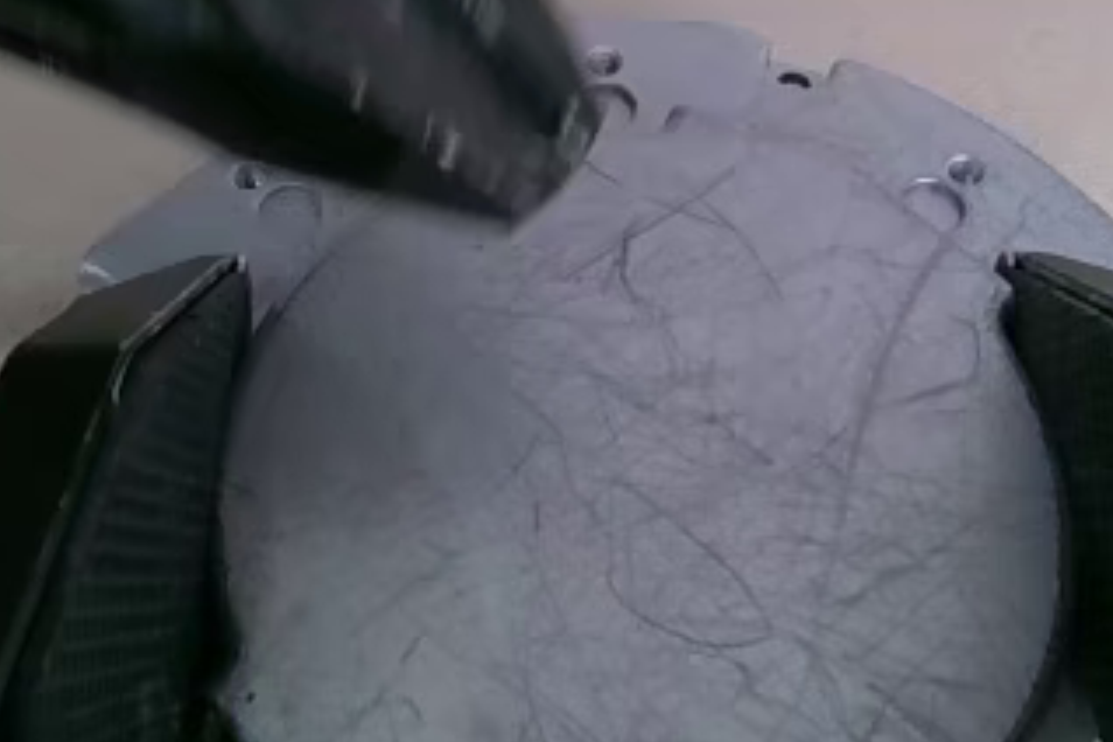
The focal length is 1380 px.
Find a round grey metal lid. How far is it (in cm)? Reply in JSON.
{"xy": [638, 505], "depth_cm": 8.8}
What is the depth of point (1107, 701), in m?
0.081
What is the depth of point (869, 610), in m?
0.084
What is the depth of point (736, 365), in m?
0.094
